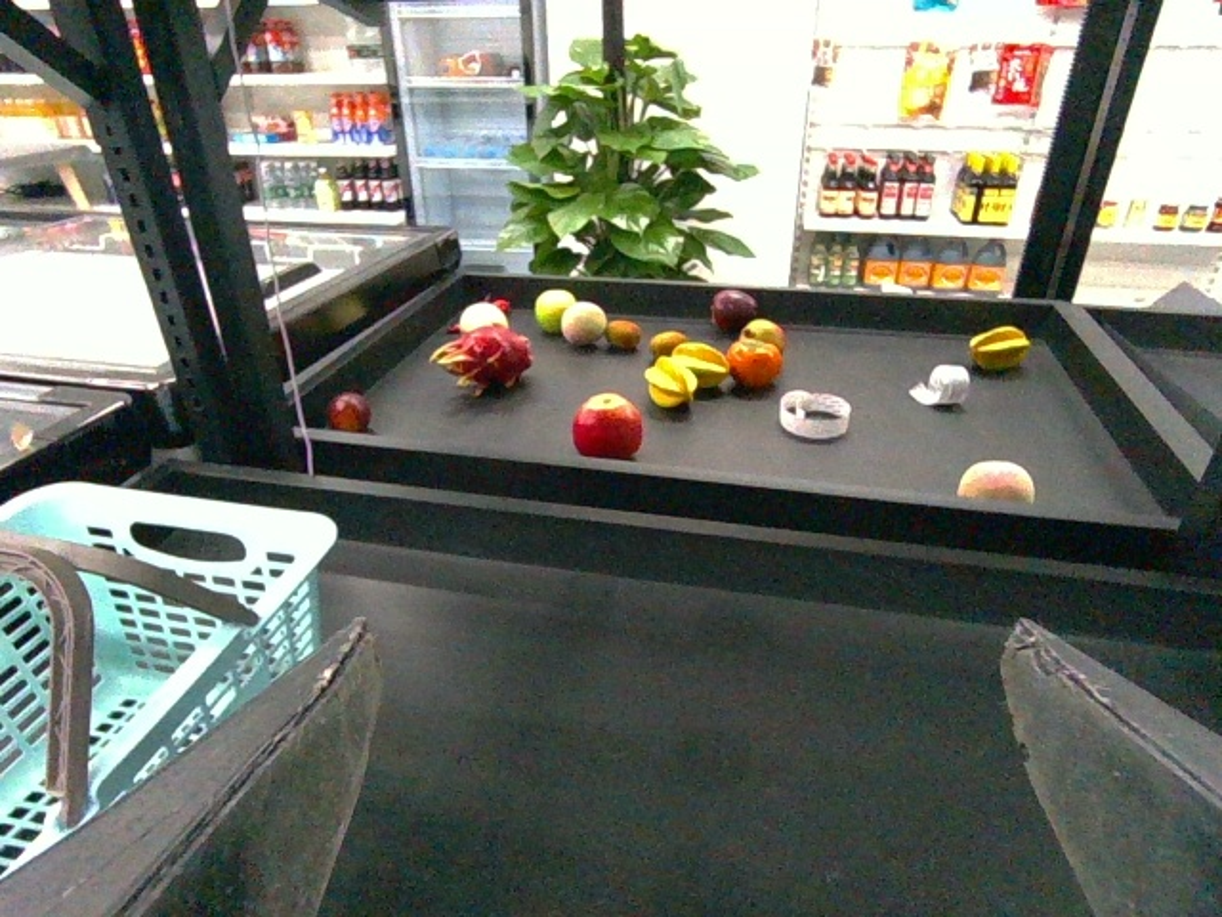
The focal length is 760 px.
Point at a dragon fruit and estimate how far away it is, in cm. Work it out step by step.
Position in the image: (489, 354)
Endpoints: (459, 385), (508, 328)
Size in pixels = sqrt((508 - 459)**2 + (385 - 328)**2) = 75 px
Actual size ~ 11.9 cm
Depth = focal length * actual size / size in pixels = 760 * 11.9 / 75 = 120.6 cm
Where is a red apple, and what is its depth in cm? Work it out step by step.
Position in the image: (608, 428)
Endpoints: (573, 426), (642, 426)
Size in pixels = 642 - 573 = 69 px
Actual size ~ 9.1 cm
Depth = focal length * actual size / size in pixels = 760 * 9.1 / 69 = 100.2 cm
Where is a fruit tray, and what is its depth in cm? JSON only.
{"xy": [1075, 415], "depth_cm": 109.2}
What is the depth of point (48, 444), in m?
0.78
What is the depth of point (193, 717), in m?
0.47
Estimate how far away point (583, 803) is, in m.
0.58
